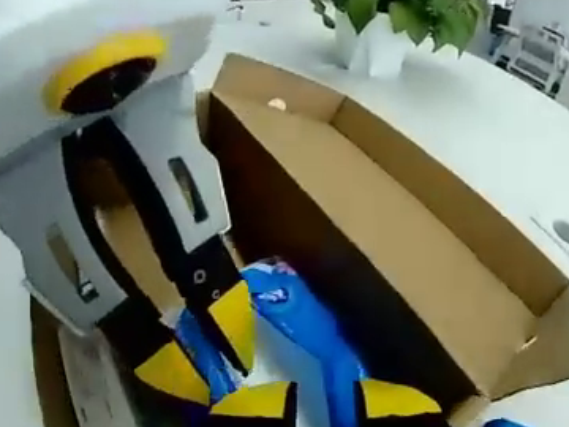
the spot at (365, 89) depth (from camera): 52 cm.
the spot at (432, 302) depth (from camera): 13 cm.
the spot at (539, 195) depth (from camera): 33 cm.
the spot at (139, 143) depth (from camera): 10 cm.
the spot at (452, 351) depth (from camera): 11 cm.
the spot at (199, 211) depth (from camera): 13 cm.
